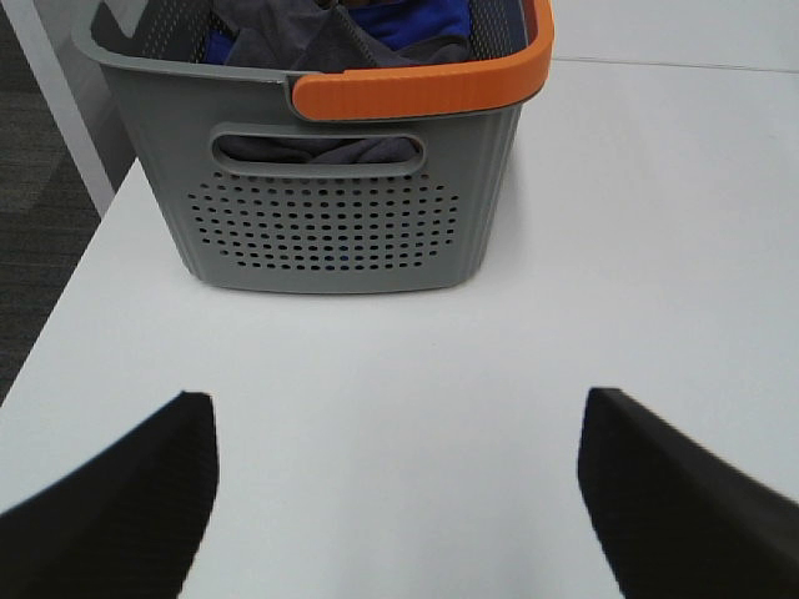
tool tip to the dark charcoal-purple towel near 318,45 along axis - 41.5 cm
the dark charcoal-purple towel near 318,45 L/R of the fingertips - Left
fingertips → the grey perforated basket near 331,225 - 28.5 cm
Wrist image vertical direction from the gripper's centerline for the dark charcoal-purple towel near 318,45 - Up
